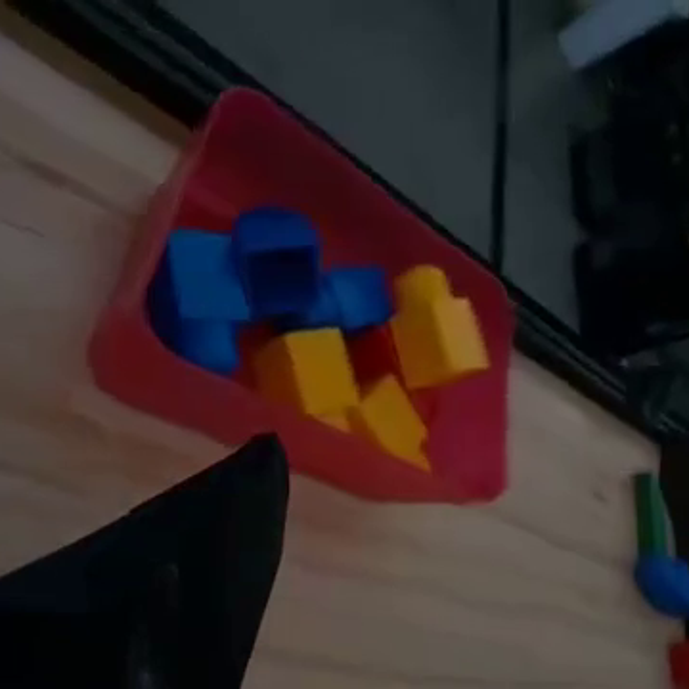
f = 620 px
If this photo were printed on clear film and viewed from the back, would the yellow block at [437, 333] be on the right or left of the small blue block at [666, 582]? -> right
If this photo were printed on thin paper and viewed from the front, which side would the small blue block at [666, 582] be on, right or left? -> right
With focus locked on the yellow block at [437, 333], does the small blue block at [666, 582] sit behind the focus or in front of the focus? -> behind the focus
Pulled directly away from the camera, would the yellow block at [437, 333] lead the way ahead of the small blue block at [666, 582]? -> no
